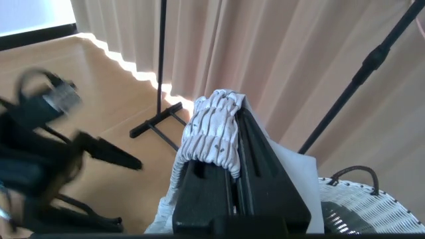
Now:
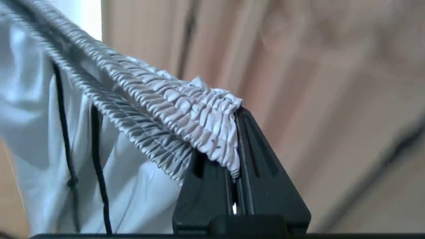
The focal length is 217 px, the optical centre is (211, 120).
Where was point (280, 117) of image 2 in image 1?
[269, 55]
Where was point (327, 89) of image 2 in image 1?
[314, 21]
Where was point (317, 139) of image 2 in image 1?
[304, 74]
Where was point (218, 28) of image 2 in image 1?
out of view
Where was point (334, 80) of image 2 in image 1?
[321, 12]
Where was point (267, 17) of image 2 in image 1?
out of view
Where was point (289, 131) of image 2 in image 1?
[278, 68]
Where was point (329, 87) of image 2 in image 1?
[315, 19]
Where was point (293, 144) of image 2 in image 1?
[282, 81]
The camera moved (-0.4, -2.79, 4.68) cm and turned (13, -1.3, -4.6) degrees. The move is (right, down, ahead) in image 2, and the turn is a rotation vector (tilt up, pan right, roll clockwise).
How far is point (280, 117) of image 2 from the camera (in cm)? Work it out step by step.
In image 1: (269, 55)
Lens distortion: small
Corrected for the turn = (269, 55) rotated by (-13, 1.3, 4.6) degrees = (275, 111)
Shift in y = 111 - 117 = -6 px, too small to triangulate
Depth: about 83.3 cm
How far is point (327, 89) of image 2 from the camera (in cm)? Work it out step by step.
In image 1: (314, 21)
Lens distortion: small
Corrected for the turn = (314, 21) rotated by (-13, 1.3, 4.6) degrees = (318, 83)
Shift in x = 318 - 327 = -9 px, too small to triangulate
Depth: about 68.1 cm
